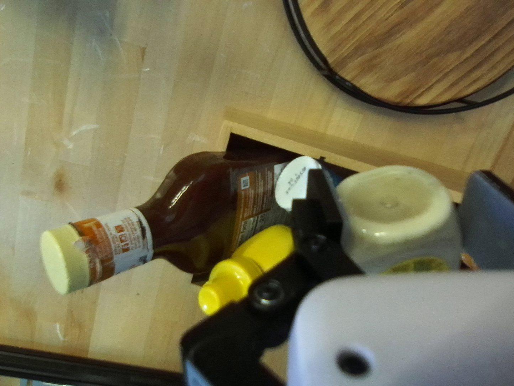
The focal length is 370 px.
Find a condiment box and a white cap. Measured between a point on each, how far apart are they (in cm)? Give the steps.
Condiment box: at (271, 134), depth: about 26.7 cm
White cap: at (297, 184), depth: about 26.0 cm
Difference across the image: about 4.0 cm
Depth difference = 26.7 - 26.0 = 0.7 cm
Straight-line distance = sqrt(difference across the image^2 + depth difference^2) = sqrt(4.0^2 + 0.7^2) = 4.1 cm
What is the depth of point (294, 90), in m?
0.328
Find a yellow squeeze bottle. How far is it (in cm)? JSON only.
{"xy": [267, 251], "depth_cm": 26.3}
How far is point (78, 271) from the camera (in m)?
0.186
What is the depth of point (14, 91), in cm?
31.2
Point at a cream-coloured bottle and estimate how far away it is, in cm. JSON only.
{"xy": [399, 207], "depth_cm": 15.8}
